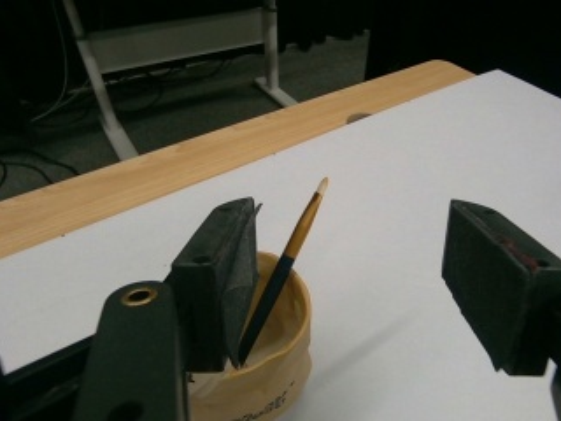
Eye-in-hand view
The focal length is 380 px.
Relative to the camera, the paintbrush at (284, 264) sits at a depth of 19.1cm.
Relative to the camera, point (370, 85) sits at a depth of 54.8cm.
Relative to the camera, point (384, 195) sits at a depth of 35.0cm.
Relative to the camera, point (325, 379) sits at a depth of 23.1cm.
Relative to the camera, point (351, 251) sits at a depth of 30.3cm.
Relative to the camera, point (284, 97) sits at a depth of 180.1cm.
